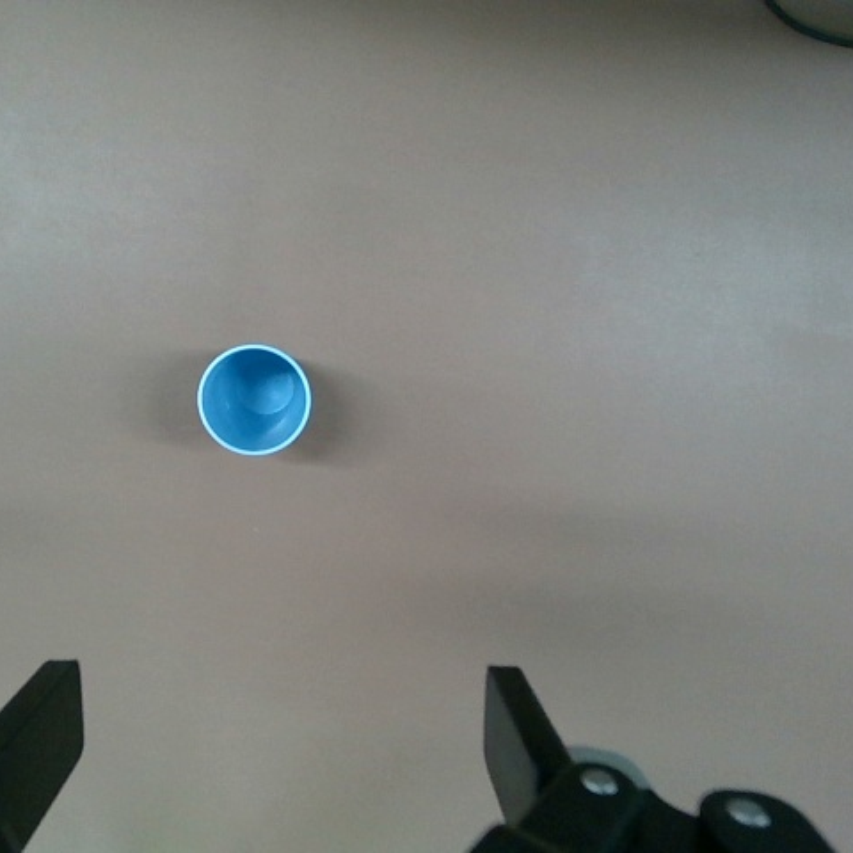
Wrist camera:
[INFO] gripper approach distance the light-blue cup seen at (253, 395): 42.6cm
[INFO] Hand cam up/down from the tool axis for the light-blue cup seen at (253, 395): up
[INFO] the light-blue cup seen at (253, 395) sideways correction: left: 5.4cm
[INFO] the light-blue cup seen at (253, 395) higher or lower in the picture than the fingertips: higher
